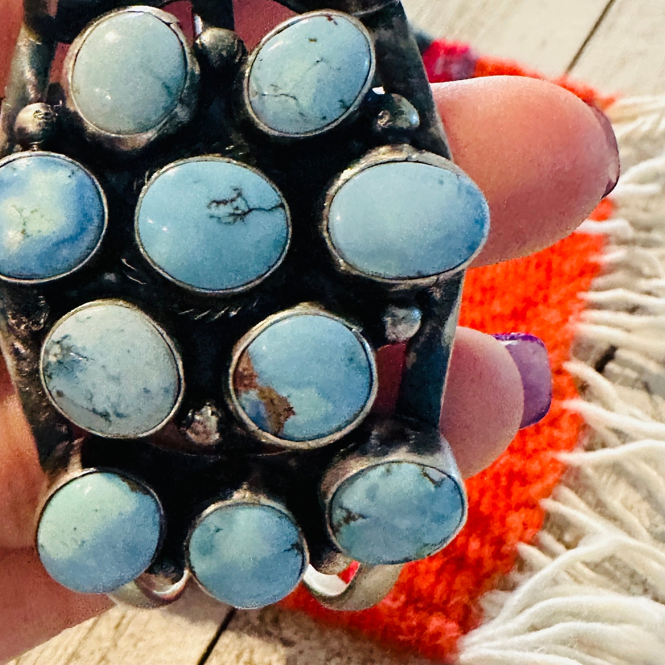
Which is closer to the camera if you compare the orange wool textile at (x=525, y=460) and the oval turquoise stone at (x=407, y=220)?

oval turquoise stone

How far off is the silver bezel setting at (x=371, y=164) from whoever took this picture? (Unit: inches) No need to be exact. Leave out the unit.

6

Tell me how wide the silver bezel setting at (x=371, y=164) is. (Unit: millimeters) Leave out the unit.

14

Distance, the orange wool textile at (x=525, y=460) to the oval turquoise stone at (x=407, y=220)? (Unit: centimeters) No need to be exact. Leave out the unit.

7

